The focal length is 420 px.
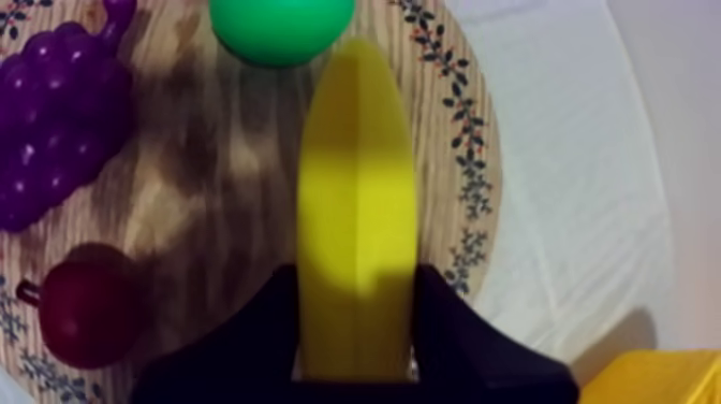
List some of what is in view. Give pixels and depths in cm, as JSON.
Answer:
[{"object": "round wooden board", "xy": [215, 204], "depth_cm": 18.3}, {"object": "pear", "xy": [281, 28], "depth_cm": 15.1}, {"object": "yellow banana", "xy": [354, 183], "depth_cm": 11.4}]

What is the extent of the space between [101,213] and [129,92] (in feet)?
0.194

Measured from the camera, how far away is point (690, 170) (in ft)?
1.069

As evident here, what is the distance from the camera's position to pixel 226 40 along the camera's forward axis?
15.9 centimetres

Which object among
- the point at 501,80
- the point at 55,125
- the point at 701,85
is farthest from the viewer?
the point at 701,85

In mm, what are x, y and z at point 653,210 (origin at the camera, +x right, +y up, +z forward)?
(263, -6, 326)

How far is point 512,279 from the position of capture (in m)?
0.253

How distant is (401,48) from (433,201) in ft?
0.273

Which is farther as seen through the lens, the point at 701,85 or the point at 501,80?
the point at 701,85

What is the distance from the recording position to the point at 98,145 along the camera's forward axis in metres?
0.128

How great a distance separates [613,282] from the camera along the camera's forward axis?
0.300m

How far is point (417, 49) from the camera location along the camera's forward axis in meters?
0.215

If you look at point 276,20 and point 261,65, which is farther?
point 261,65

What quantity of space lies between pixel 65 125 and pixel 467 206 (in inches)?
7.73

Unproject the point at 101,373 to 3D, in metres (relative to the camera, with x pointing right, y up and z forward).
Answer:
(-0.128, -0.081, 0.155)

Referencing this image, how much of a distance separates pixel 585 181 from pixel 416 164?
0.150 meters

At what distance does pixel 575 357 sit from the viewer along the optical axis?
0.931ft

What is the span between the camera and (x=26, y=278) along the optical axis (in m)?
0.143
